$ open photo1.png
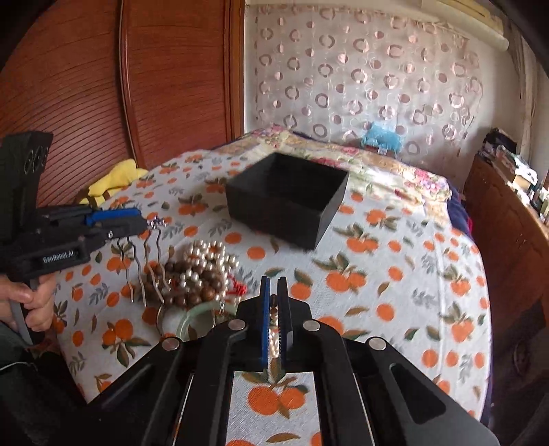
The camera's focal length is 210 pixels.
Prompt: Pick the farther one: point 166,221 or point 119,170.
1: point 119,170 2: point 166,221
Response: 1

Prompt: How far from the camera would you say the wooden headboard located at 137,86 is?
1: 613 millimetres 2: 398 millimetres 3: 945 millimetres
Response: 1

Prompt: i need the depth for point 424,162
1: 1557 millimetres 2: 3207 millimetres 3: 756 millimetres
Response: 1

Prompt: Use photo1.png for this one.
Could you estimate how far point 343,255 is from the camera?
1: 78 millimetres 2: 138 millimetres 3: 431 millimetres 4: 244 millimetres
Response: 4

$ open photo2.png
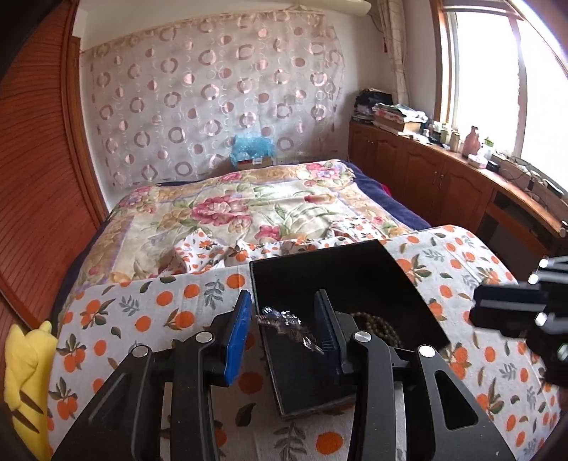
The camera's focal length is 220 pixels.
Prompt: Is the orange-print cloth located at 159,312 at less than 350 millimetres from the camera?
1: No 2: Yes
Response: 2

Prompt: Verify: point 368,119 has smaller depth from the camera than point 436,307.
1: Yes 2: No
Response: 2

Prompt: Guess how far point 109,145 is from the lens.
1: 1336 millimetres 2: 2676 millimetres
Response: 1

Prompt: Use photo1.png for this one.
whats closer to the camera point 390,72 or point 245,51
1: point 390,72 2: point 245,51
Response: 1

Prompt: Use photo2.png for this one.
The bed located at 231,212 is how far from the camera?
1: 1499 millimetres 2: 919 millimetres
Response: 2

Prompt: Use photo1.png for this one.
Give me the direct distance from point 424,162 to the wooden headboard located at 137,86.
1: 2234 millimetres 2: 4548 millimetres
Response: 1

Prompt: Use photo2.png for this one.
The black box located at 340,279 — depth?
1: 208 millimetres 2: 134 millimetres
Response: 1

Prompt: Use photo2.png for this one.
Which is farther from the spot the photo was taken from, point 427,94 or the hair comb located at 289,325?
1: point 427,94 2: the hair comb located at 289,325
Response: 1

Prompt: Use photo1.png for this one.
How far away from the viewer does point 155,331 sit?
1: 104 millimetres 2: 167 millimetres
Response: 2

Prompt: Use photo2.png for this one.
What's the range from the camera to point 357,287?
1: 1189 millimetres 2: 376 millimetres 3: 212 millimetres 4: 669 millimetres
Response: 3

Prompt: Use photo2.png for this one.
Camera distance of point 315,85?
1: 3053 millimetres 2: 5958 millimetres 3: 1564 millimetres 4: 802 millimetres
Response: 3

